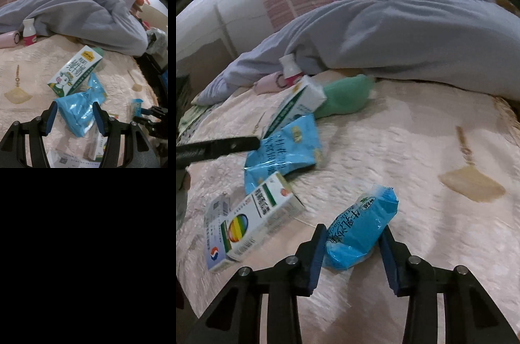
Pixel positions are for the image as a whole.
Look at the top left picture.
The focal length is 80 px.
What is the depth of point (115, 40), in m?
0.212
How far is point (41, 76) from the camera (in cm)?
18.5
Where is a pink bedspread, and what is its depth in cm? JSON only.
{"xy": [11, 72], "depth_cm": 16.0}
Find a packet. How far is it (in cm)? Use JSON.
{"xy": [136, 107], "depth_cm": 16.5}
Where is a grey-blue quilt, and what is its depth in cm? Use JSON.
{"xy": [76, 19], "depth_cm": 18.6}
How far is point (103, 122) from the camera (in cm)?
7.1
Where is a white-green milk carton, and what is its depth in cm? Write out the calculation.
Location: (74, 71)
Opposite edges: (66, 62), (84, 80)
Size in the image = sqrt((84 - 66)^2 + (80 - 62)^2) = 25 px
Actual size ≈ 4.6 cm
Distance = focal length * actual size / size in the image = 80 * 4.6 / 25 = 14.7 cm
